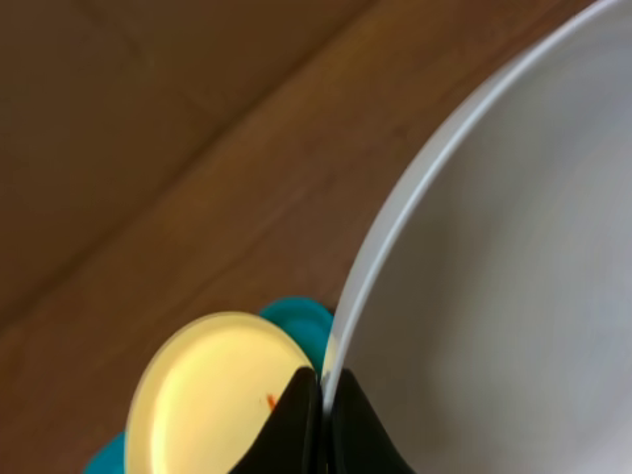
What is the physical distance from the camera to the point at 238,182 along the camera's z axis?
0.47 metres

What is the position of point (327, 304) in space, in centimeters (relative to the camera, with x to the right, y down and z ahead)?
(0.9, 5.7, 35.8)

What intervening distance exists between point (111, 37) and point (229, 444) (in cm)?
36.9

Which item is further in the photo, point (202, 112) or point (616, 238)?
point (202, 112)

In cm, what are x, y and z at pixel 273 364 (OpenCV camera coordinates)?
(-3.4, 10.1, 33.9)

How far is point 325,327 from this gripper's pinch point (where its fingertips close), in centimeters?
24.3

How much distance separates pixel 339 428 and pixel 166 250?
453 millimetres

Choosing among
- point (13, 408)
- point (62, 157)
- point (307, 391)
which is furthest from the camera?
point (13, 408)

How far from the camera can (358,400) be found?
0.08 metres

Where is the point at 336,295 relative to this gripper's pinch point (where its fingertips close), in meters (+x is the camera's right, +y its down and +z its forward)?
(0.016, 0.015, 0.261)

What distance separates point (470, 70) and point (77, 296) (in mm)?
514

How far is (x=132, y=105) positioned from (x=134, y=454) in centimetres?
33.1

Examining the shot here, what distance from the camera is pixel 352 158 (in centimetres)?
40.7

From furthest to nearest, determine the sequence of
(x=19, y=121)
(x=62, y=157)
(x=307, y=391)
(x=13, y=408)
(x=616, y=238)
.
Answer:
(x=13, y=408), (x=62, y=157), (x=19, y=121), (x=616, y=238), (x=307, y=391)

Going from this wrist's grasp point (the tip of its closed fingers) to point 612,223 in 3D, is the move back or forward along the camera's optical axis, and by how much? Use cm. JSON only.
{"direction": "forward", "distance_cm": 2.0}

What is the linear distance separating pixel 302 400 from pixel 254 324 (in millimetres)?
283

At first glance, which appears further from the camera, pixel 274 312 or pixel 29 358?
pixel 29 358

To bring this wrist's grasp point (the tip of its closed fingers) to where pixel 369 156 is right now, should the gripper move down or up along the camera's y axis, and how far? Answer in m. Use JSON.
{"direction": "up", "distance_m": 0.109}

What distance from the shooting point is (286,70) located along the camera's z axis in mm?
493

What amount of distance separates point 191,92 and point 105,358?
0.30 meters

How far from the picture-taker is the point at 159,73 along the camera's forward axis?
0.43m

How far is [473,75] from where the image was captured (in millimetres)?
377

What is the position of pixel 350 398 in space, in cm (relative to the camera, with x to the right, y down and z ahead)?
(0.6, 2.9, 7.7)

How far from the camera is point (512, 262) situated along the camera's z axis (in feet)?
0.36

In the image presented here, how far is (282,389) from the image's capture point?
332 mm

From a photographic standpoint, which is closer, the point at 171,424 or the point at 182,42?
the point at 171,424

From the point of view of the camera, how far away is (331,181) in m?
0.41
